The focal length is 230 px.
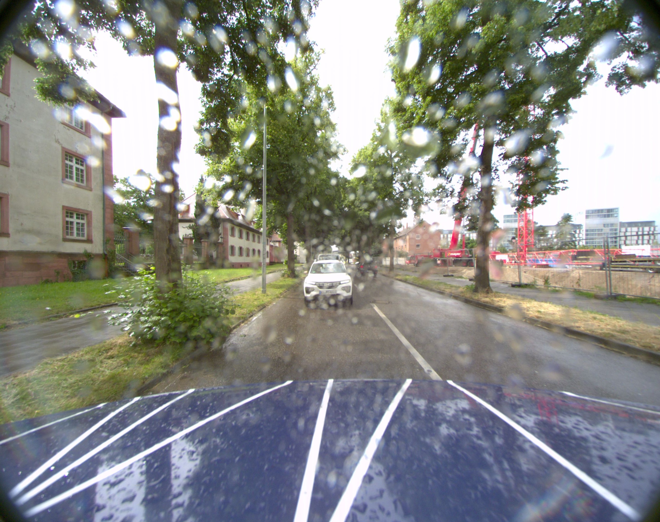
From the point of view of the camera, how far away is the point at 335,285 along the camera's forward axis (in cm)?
727

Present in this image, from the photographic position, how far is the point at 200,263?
27.0 meters

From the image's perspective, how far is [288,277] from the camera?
641 inches

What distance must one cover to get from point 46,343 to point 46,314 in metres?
2.44

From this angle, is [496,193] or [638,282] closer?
[496,193]

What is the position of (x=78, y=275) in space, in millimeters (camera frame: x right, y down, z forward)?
(-15018, 731, 13744)

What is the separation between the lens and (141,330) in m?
3.55

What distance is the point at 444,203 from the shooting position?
1032 centimetres

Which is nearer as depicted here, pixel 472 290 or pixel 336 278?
pixel 336 278

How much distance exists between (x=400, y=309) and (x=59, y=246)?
60.2 ft

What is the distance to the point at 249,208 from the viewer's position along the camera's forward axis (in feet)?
56.3

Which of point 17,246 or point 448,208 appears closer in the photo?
point 448,208

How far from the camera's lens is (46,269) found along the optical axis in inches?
482

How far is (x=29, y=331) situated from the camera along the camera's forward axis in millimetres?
4823

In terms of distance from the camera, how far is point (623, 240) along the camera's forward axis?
6879 millimetres

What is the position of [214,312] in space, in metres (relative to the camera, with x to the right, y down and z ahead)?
(-2.09, 0.87, 4.16)

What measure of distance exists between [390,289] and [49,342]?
11.8m

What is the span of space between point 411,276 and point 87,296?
18.2 metres

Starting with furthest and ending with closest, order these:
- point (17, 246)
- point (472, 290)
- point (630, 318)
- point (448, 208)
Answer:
point (17, 246)
point (448, 208)
point (472, 290)
point (630, 318)

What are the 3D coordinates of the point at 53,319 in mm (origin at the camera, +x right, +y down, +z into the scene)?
(-6529, 1301, 5438)

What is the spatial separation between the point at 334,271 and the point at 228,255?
29090 mm

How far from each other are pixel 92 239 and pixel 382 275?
21908 mm

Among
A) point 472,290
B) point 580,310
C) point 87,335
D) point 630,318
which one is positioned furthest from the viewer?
point 472,290
